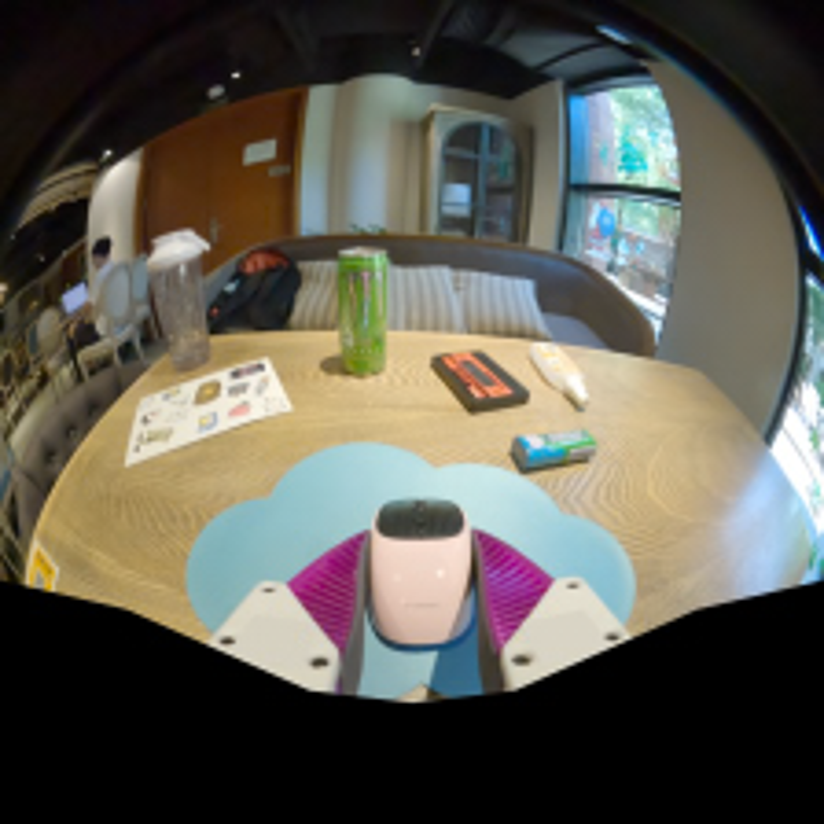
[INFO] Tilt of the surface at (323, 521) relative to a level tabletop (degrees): 1
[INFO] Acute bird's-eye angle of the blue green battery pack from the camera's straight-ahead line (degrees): 80
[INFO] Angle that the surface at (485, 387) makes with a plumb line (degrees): 90
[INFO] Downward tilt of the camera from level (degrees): 35
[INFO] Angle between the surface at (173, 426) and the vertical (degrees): 89
